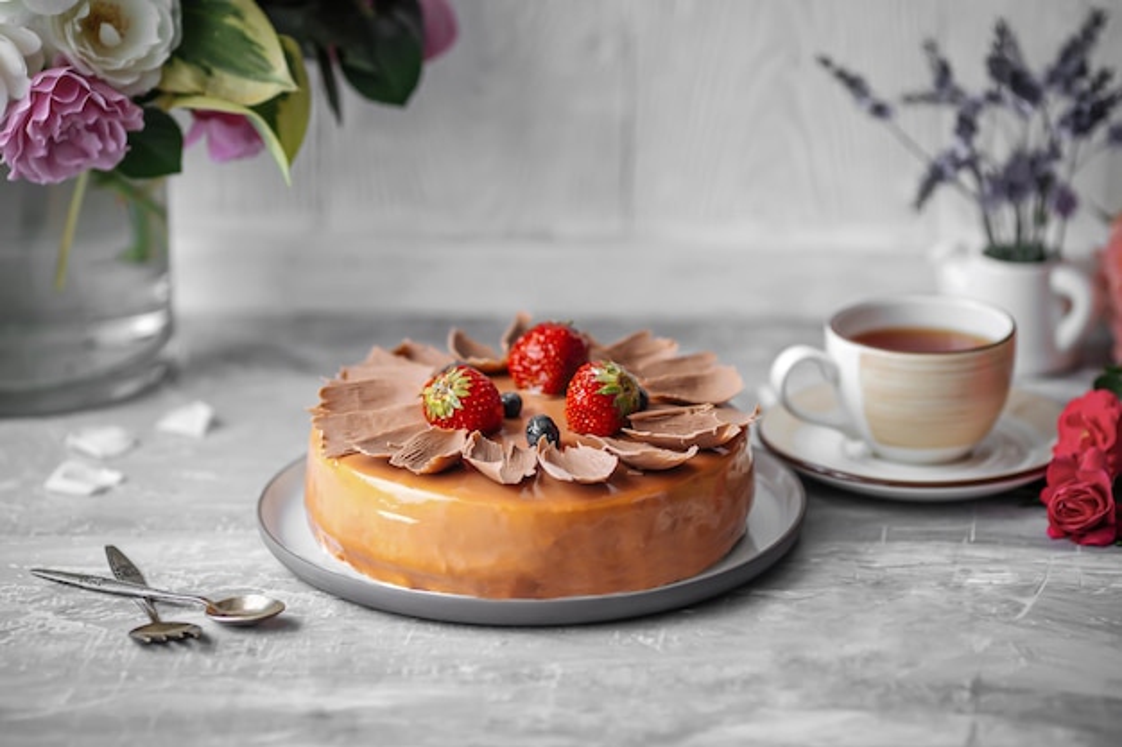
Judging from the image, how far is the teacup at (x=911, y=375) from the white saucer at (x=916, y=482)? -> 5.3 cm
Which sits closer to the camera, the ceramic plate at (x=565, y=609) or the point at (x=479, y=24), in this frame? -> The ceramic plate at (x=565, y=609)
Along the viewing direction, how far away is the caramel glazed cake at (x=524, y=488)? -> 102.6 cm
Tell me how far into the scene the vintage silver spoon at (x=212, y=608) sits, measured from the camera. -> 104.4 cm
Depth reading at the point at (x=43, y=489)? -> 119.3 cm
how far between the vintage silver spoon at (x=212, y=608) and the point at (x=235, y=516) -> 12.3 cm
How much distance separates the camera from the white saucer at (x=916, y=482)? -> 115.8 cm
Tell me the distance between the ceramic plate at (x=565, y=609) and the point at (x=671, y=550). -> 5.6 cm
